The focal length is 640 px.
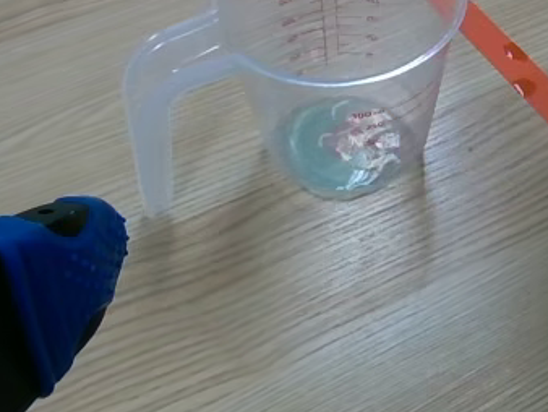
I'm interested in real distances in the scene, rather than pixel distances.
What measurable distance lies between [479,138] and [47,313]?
244mm

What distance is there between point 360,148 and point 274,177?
5.6cm

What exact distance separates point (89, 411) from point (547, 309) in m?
0.181

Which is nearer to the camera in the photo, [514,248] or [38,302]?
[38,302]

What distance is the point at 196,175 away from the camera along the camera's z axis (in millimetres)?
302

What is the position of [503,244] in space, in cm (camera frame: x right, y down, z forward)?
(9.8, 1.6, 26.5)

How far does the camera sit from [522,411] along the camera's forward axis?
22.7cm

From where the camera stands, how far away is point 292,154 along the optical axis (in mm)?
265

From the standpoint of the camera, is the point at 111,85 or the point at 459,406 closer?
the point at 459,406

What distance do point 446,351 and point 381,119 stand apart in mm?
93

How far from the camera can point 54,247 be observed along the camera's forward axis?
3.75 inches

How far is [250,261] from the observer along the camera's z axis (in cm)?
27.3

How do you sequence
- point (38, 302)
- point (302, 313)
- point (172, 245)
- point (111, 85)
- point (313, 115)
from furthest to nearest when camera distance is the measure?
point (111, 85) → point (172, 245) → point (302, 313) → point (313, 115) → point (38, 302)

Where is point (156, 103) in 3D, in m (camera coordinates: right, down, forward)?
(-0.045, -0.040, 0.250)

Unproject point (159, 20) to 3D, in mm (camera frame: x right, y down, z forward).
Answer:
(-64, -106, 367)

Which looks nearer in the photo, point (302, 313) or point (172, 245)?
point (302, 313)

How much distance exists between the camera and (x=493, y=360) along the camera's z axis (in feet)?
0.782

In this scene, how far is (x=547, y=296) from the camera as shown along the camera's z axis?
0.819ft

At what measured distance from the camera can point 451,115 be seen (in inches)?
12.05

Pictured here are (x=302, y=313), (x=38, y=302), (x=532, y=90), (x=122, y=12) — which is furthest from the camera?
(x=122, y=12)

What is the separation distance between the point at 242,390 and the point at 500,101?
0.185m

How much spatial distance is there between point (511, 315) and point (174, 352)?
0.134 meters

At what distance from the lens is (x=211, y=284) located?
0.270 meters
